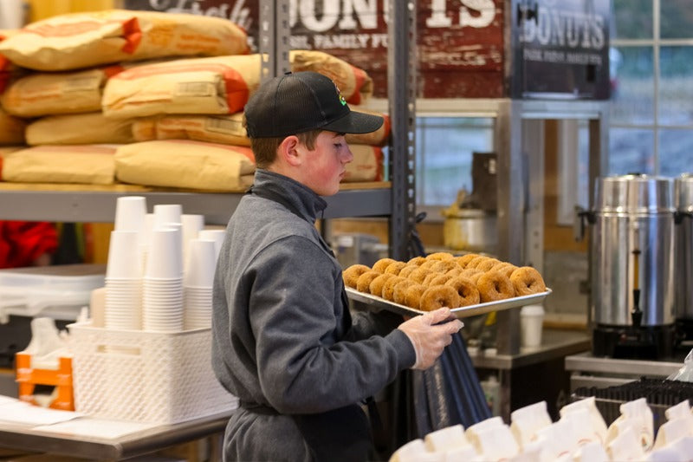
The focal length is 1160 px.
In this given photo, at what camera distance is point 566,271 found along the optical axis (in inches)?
226

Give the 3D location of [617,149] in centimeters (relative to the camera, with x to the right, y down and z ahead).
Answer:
(142, -43, 611)

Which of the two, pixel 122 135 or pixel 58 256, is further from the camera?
pixel 58 256

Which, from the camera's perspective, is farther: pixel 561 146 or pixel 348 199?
pixel 561 146

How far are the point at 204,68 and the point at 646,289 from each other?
6.31 feet

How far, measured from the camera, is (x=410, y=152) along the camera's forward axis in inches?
168

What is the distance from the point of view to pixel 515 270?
2.86 meters

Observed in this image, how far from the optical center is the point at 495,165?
4883mm

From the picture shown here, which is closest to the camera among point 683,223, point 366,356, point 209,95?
point 366,356

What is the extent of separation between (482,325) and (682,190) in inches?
38.2

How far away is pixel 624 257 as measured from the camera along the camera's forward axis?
4.47 m

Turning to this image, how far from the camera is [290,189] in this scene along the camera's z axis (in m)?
2.48

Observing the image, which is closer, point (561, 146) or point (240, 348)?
point (240, 348)

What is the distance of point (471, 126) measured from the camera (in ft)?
20.5

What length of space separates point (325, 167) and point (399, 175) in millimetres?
1709

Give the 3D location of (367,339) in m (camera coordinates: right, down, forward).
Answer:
(0.05, 0.24, 2.56)

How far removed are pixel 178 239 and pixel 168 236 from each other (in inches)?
1.6

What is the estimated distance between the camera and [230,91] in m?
3.63

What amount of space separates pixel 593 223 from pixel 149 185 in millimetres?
1808

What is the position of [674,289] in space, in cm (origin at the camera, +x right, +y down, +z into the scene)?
(128, 23, 455)

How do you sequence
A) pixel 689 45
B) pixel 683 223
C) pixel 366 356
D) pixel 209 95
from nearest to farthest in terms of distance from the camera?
pixel 366 356 < pixel 209 95 < pixel 683 223 < pixel 689 45

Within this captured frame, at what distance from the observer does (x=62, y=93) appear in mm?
4023

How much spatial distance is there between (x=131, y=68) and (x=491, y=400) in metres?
1.95
